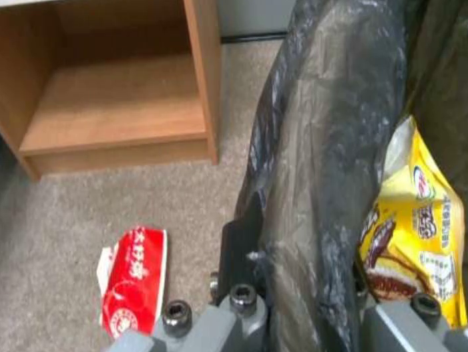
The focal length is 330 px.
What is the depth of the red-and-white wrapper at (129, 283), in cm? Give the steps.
Actual size ≈ 8.7 cm
Opposite edges: (108, 280), (163, 288)
Size in the image = √((163 - 108)² + (288 - 280)²) = 56 px
Distance = focal length × actual size / size in the image = 330 × 8.7 / 56 = 51.3 cm
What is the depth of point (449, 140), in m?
0.25
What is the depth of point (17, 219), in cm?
66.6
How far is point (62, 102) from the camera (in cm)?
71.2
